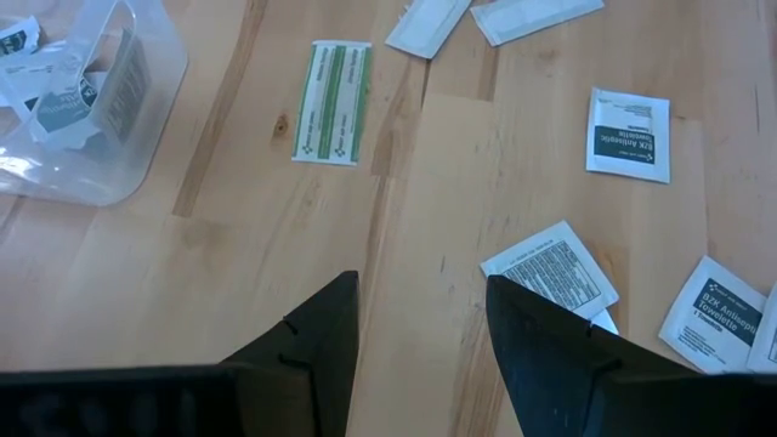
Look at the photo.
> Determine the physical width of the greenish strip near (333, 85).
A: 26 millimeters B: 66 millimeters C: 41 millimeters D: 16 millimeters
C
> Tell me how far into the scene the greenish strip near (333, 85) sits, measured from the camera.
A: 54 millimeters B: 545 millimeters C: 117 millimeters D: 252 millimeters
D
